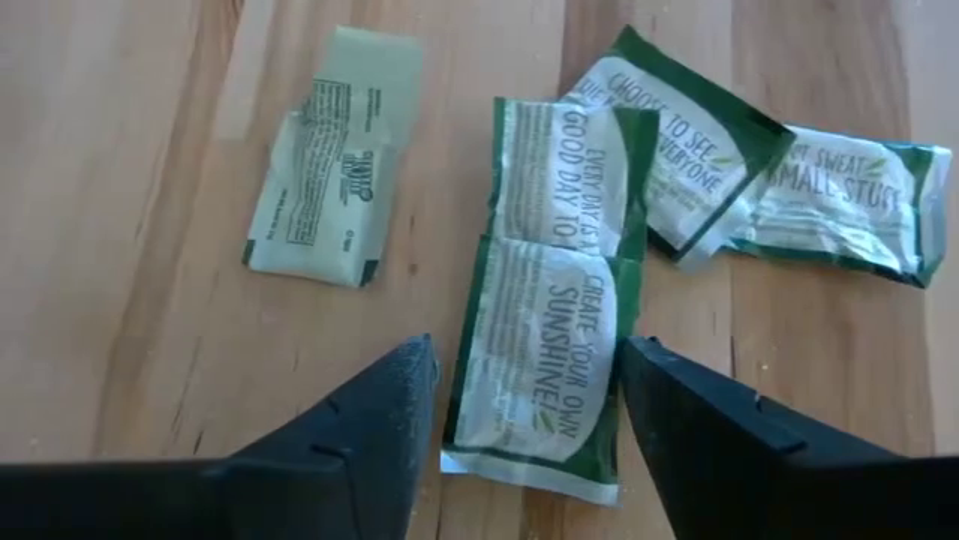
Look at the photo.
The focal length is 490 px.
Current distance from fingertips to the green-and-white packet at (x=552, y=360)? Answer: 0.5 cm
